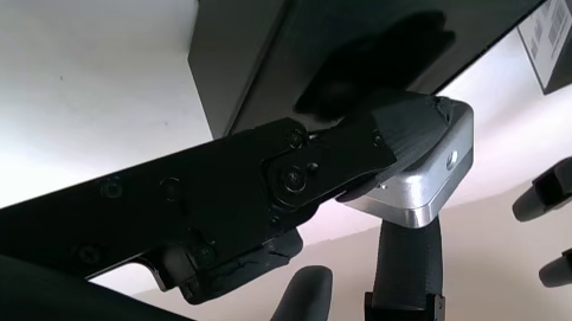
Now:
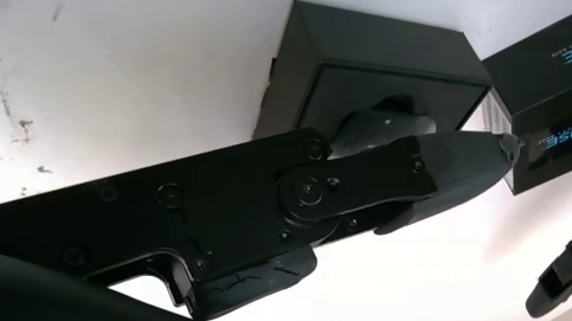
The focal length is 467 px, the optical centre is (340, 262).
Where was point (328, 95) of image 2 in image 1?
[312, 28]
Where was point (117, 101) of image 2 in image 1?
out of view
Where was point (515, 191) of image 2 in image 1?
[547, 90]
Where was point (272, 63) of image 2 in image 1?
out of view
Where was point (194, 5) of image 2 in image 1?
out of view
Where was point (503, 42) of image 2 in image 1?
out of view
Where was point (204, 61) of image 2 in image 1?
out of view
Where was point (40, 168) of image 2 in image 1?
out of view
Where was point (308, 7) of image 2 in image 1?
out of view
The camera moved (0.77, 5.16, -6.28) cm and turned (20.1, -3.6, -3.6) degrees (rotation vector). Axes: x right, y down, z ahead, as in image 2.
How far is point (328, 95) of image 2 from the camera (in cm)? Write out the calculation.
In image 1: (312, 28)
Lens distortion: small
With the camera's turn undone = (312, 28) rotated by (-20.1, 3.6, 3.6) degrees = (351, 208)
Disparity in y = 208 - 95 = 113 px
Pixels from centre = 208 - 262 = -54 px
Depth = (focal length * move down - pixels from centre * move ahead) / disparity = (467 * 5.16 - (-54) * (-6.28)) / 113 = (2409.72 - 339.12) / 113 = 2070.6 / 113 = 18.3 cm
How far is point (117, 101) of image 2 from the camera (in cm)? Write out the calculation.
In image 1: out of view, so can't triangulate
Depth by eye ≈ 20.1 cm
